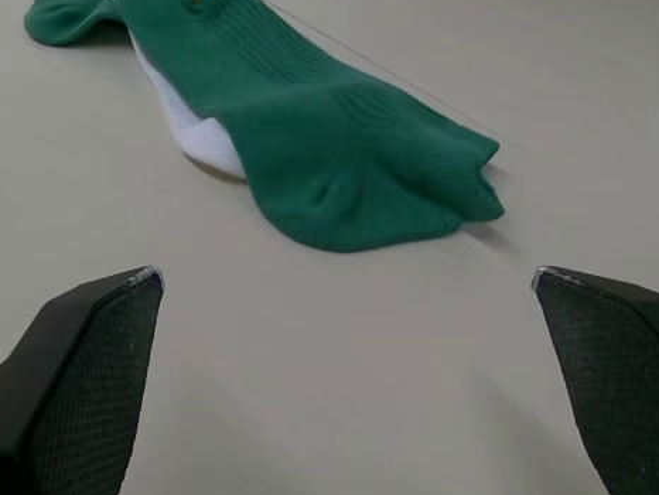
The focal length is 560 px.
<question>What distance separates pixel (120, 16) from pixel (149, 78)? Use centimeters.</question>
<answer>4.0</answer>
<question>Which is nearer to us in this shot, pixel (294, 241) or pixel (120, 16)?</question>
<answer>pixel (294, 241)</answer>
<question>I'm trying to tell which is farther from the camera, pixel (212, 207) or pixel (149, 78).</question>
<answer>pixel (149, 78)</answer>
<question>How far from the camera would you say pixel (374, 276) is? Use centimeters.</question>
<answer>19.5</answer>
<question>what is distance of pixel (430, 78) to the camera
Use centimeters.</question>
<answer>30.4</answer>
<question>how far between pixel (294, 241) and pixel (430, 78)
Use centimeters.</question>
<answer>15.3</answer>
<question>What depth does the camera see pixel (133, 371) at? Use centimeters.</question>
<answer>8.5</answer>
